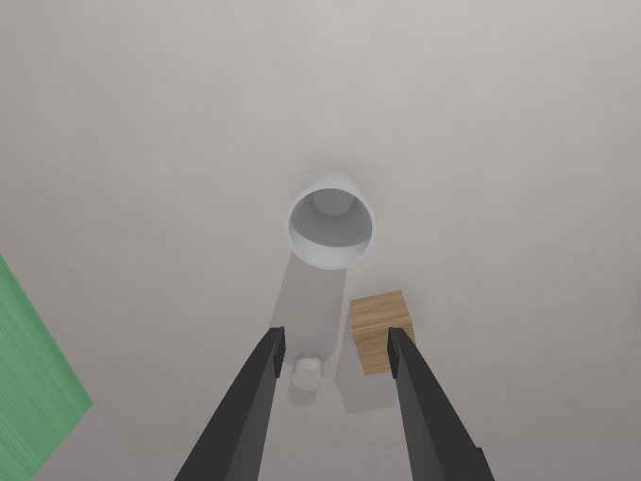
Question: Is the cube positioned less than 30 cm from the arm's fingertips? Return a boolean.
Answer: True

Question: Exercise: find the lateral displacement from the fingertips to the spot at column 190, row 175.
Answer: Left 14.0 cm.

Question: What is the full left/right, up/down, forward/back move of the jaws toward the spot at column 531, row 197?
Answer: Right 19.0 cm, up 1.2 cm and forward 19.2 cm.

